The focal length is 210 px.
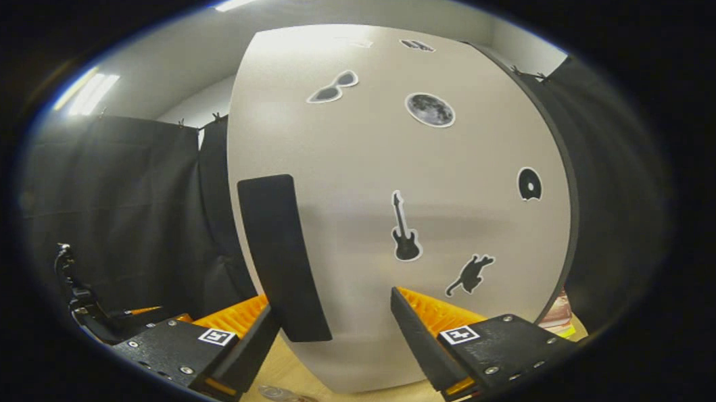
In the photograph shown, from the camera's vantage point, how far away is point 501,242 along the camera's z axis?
0.145 m

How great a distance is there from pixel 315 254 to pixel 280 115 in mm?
129

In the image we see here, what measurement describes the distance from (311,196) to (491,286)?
0.187 metres

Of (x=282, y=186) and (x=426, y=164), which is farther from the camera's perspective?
(x=426, y=164)

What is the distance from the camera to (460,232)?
5.68 inches

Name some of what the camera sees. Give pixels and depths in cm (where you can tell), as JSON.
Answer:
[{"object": "round brownish coaster", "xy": [289, 397]}, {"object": "black vertical handle", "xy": [282, 259], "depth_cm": 10.4}]

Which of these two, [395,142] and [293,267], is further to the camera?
[395,142]

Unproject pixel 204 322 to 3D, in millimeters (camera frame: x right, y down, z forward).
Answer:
(-80, 71, 63)

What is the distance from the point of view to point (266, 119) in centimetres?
14.5

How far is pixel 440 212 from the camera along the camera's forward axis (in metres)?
0.145

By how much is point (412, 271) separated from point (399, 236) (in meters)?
0.033

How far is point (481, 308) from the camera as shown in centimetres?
14.0

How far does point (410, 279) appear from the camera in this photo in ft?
0.462

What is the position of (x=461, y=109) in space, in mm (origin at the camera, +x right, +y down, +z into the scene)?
(100, -101, 152)

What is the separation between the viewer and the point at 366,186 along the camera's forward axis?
144 millimetres

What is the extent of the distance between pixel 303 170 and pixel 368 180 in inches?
1.87

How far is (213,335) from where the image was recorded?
5.1 centimetres

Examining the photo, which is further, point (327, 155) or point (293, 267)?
point (327, 155)
